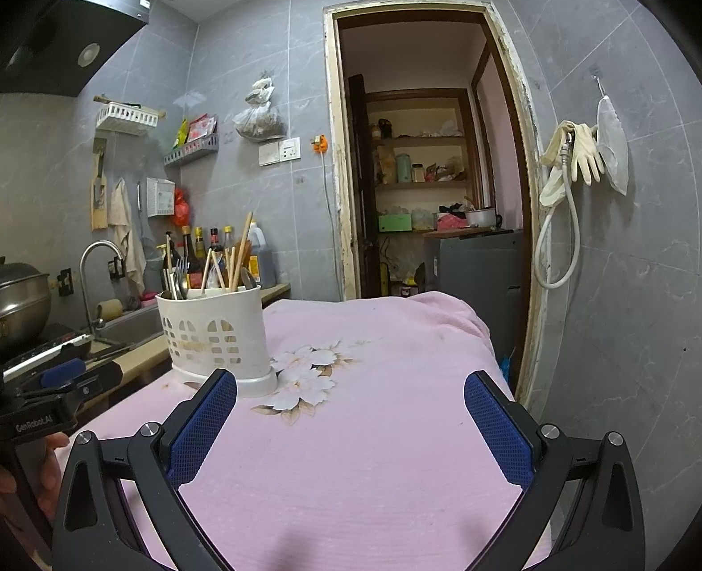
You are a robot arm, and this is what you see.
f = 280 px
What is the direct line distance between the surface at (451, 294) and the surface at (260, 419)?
115.5 centimeters.
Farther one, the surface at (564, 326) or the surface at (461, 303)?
The surface at (564, 326).
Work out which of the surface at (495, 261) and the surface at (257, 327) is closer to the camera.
The surface at (257, 327).
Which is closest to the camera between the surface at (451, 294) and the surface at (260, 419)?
The surface at (260, 419).
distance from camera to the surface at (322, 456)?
20.6 centimeters.
